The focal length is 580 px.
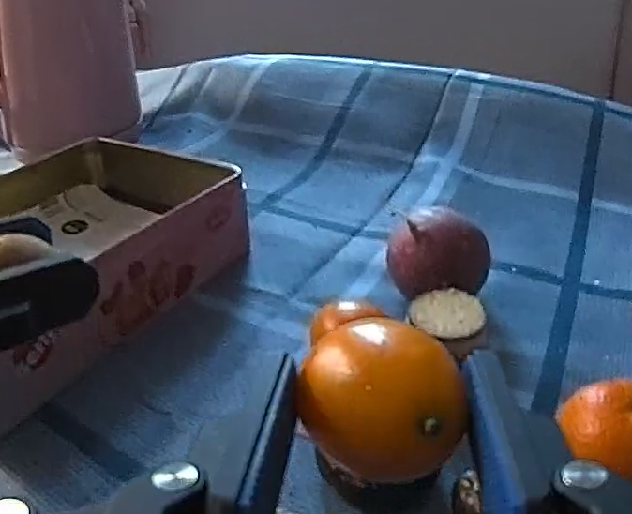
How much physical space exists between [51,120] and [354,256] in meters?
0.317

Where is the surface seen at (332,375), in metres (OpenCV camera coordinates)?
(0.003, 0.023, 0.109)

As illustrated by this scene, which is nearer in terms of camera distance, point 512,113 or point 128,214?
point 128,214

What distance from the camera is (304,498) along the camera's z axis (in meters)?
0.188

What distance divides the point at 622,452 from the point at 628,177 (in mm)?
282

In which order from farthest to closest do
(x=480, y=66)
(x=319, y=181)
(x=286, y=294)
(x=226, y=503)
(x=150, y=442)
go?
(x=480, y=66) > (x=319, y=181) > (x=286, y=294) > (x=150, y=442) > (x=226, y=503)

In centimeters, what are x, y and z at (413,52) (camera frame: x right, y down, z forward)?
(27.6, -59.2, 157.8)

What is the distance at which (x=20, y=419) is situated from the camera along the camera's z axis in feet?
0.710

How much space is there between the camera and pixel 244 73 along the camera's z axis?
0.536 m

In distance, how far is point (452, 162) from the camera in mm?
415

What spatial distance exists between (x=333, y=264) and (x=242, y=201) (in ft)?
0.206

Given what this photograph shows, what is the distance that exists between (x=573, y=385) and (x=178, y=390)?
0.555 feet

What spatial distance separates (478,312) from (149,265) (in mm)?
153

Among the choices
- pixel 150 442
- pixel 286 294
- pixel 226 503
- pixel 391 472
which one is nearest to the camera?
pixel 226 503

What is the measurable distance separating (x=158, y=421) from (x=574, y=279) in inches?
9.10

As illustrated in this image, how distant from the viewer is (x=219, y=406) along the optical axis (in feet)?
0.745

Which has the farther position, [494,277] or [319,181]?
[319,181]

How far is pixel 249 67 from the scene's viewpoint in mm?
538

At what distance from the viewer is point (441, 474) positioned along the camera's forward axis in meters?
0.194

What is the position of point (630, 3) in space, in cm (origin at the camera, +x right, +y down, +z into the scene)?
(130.6, -106.1, 197.6)

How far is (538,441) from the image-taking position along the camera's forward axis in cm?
8.7

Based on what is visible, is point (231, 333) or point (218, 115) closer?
point (231, 333)

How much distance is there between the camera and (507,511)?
7.5 cm
